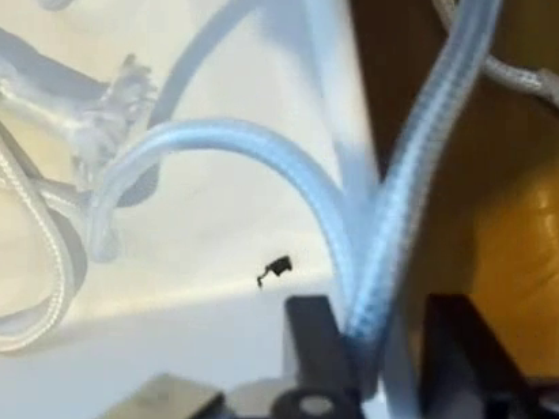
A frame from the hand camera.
**how far the point at column 234, row 87 from the point at column 53, row 131
(a) 58.8 centimetres
(b) 27.2 centimetres
(c) 12.6 centimetres
(d) 5.8 centimetres**
d

**how far the point at column 532, row 106 from the point at column 509, row 260
(a) 0.8 centimetres
(b) 5.0 centimetres
(c) 1.5 centimetres
(d) 2.7 centimetres**
b

**how far the point at column 544, row 327 from the point at column 275, row 195
(a) 15.1 centimetres
(b) 9.8 centimetres**
b

**Can you tell how far the point at column 275, row 195 is from the camera?
(a) 59.0 centimetres
(b) 17.0 centimetres
(c) 31.7 centimetres**
c

**Can you tell how far the point at column 544, row 327 is from the camera?
(a) 32.9 centimetres
(b) 7.7 centimetres
(c) 3.8 centimetres
(d) 16.0 centimetres**
a

**Estimate depth: the point at column 509, row 260.
(a) 54.5 centimetres
(b) 90.9 centimetres
(c) 32.7 centimetres
(d) 151.5 centimetres**
c

**depth from camera for the point at column 532, row 106
(a) 31.2 centimetres
(b) 14.2 centimetres
(c) 68.4 centimetres
(d) 6.5 centimetres**
a

